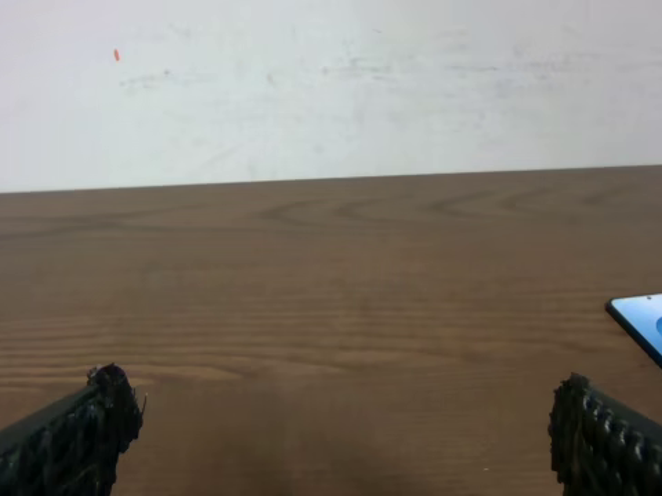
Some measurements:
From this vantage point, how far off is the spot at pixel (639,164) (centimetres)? About 63.1 centimetres
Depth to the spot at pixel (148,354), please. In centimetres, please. About 33.6 centimetres
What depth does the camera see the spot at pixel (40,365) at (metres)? About 0.329 metres
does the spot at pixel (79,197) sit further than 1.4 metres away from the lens No
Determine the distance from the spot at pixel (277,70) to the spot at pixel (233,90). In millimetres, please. About 59 millimetres
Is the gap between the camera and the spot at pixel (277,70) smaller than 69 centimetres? Yes
